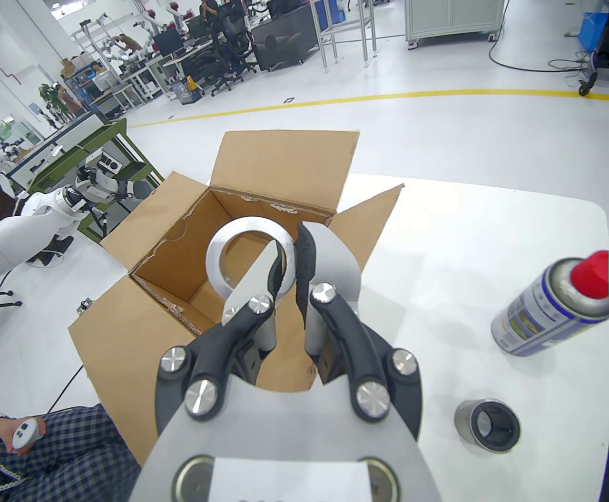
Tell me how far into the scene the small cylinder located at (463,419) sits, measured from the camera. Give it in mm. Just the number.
238
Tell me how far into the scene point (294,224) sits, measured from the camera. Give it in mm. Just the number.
404
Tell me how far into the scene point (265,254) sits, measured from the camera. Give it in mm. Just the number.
115
